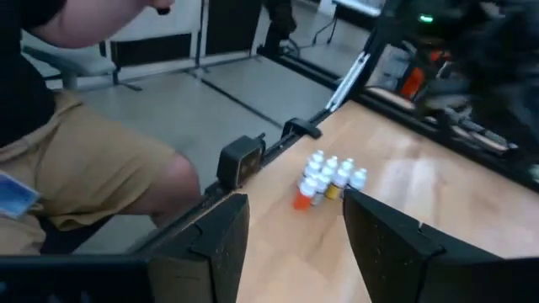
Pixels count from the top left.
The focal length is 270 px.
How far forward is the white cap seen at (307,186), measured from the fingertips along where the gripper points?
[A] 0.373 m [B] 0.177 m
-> [B]
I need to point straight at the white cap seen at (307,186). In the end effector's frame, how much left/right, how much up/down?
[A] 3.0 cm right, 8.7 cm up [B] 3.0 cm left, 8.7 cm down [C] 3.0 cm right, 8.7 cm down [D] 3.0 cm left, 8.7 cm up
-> [C]
